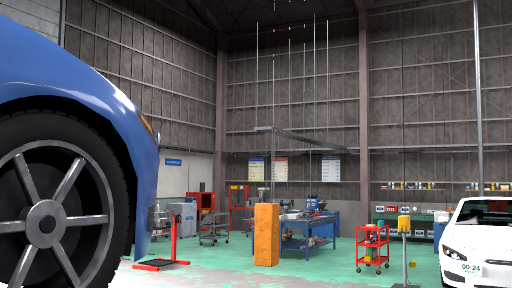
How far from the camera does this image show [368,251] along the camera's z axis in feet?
28.72

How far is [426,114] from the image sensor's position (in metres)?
13.51

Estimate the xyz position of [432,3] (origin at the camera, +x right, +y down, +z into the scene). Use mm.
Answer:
(5339, -4250, 13693)

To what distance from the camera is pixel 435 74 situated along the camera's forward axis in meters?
13.49

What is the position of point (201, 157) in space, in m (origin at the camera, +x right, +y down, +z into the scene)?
(-1.894, 0.469, 15.735)

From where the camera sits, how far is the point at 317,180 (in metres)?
14.86

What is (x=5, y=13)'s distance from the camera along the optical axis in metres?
9.32

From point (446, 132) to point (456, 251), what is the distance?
724.7cm

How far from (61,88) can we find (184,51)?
14119 mm

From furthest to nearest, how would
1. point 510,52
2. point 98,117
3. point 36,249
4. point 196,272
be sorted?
point 510,52 > point 196,272 > point 98,117 > point 36,249

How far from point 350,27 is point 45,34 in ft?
30.14

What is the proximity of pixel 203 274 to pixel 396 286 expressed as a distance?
3.35 meters

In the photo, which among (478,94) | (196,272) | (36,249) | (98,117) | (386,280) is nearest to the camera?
(36,249)

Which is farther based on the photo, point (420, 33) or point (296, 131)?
point (296, 131)

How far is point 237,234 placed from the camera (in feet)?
48.34

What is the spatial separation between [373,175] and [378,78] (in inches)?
120.17

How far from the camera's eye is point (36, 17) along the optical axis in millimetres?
9964

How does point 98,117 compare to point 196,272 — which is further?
point 196,272

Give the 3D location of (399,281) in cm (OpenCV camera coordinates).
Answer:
(247.1, 236.8, 779.5)

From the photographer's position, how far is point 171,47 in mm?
14406

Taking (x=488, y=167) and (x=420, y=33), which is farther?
(x=420, y=33)

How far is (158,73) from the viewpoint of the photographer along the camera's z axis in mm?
13790

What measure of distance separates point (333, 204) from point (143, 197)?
13188 millimetres
